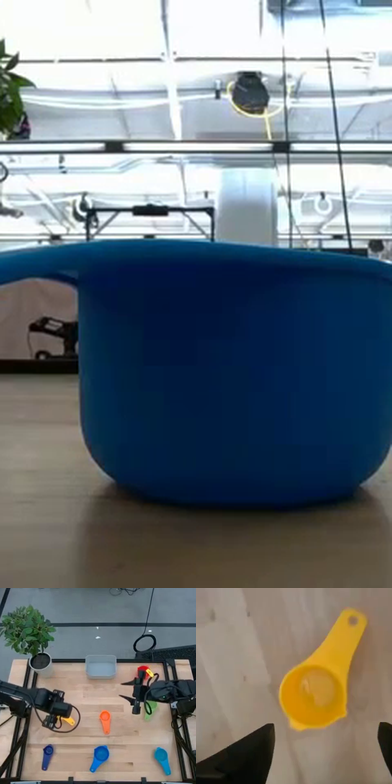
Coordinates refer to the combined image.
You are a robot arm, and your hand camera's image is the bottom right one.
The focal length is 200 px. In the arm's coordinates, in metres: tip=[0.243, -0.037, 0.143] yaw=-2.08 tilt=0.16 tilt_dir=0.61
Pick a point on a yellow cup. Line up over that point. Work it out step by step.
Yellow cup: pixel (317, 692)
Where the gripper would land: (336, 685)
Gap right in the image ≈ -0.026 m
Gap up in the image ≈ -0.015 m
Image right, in the arm's axes = (cos(yaw), sin(yaw)) = (cos(-2.08), sin(-2.08)) = (-0.487, -0.873)
Image up, in the arm's axes = (-sin(yaw), cos(yaw)) = (0.873, -0.487)
Move = gap right * image right + gap up * image up = -0.026 * (-0.487, -0.873) + (-0.015) * (0.873, -0.487) = (0.000, 0.030) m
New position = tip + move = (0.243, -0.037) + (0.000, 0.030) = (0.243, -0.007) m
Distance to move = sqrt(0.000^2 + 0.030^2) = 0.030 m
Lined up to begin with (within 0.02 m)? 0.030 >= 0.02, so no
